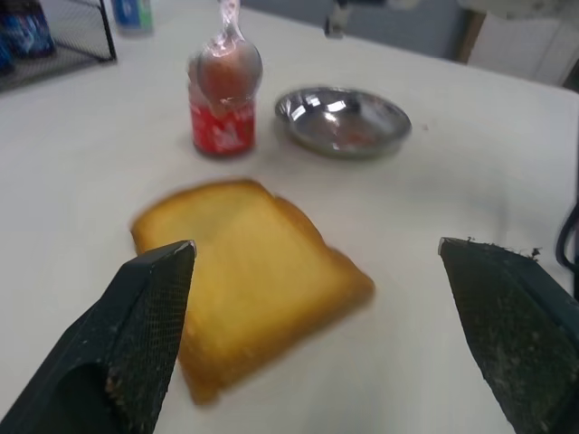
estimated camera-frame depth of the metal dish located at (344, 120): 396 millimetres
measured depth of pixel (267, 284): 208 millimetres
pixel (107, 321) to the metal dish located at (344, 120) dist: 370 millimetres
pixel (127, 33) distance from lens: 566 millimetres
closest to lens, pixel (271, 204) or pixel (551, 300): pixel (551, 300)
